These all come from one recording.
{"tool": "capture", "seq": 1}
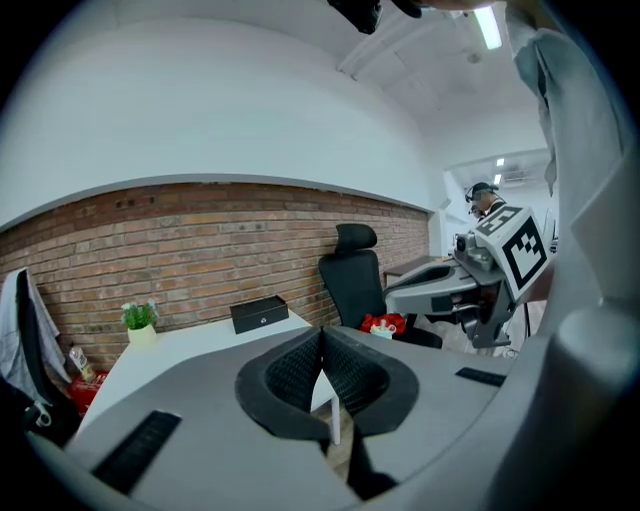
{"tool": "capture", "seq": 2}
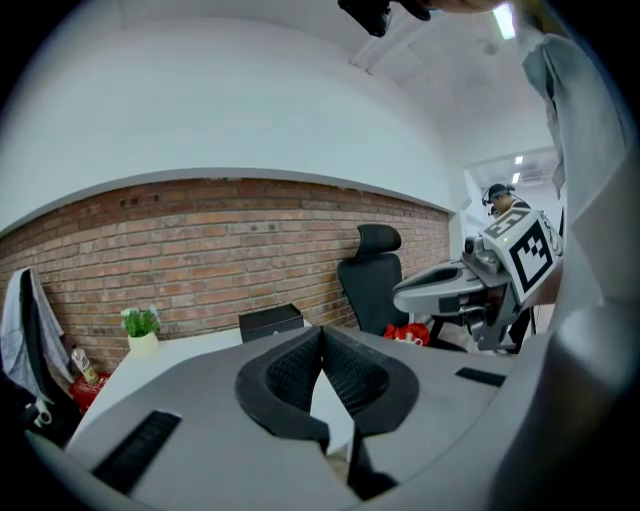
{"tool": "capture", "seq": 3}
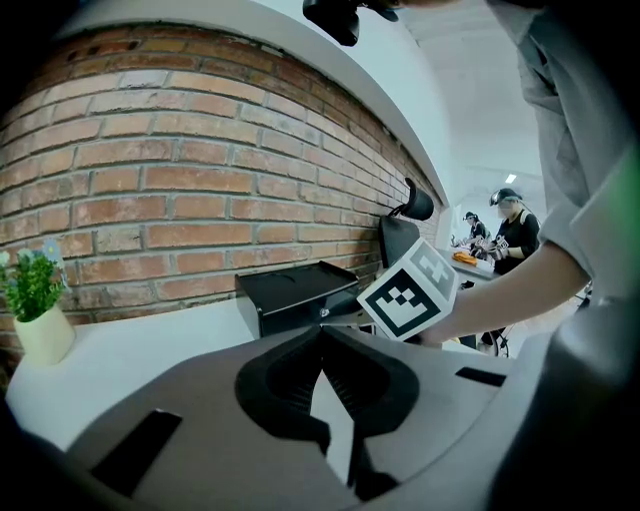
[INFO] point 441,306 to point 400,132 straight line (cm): 85.6
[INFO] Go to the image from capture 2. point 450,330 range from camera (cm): 137.7
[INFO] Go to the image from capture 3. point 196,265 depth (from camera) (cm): 28.5
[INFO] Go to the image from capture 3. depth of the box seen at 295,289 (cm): 28.7
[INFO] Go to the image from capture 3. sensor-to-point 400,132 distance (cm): 57.9
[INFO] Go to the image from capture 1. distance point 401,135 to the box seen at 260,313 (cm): 241.6
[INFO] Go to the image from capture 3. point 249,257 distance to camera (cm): 36.5
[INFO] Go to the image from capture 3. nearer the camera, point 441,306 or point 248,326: point 441,306
